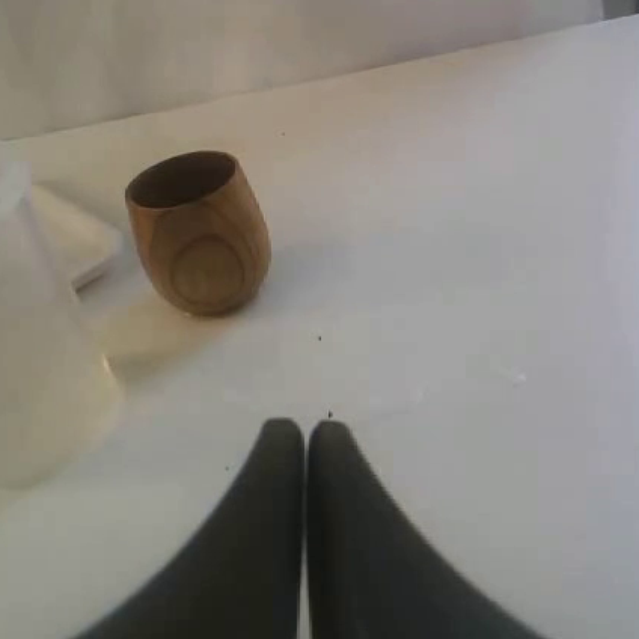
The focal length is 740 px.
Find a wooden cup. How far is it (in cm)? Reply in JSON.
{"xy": [198, 223], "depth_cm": 42.1}
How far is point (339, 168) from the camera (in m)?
0.605
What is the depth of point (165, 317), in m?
0.483
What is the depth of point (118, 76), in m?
0.779
